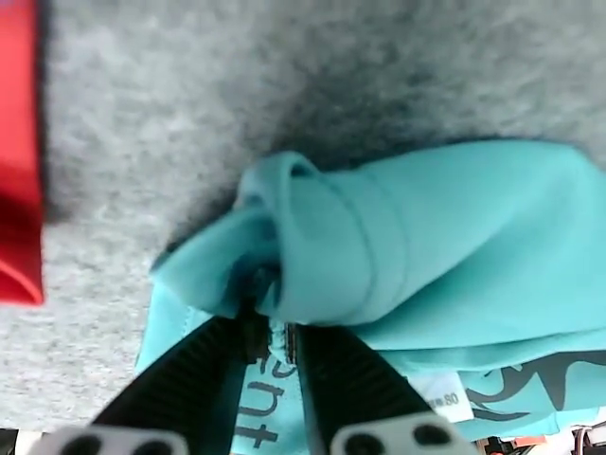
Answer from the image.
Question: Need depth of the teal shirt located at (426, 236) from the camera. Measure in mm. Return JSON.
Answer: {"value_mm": 81}

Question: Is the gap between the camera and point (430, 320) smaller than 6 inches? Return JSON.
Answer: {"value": true}

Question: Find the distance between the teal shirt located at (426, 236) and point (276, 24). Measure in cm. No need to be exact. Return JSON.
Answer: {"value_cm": 5}

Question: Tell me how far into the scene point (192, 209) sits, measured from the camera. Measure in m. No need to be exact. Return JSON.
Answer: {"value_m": 0.09}

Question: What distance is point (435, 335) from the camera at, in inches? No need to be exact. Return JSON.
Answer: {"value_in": 4}

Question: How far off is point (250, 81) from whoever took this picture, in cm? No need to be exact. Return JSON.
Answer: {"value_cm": 6}

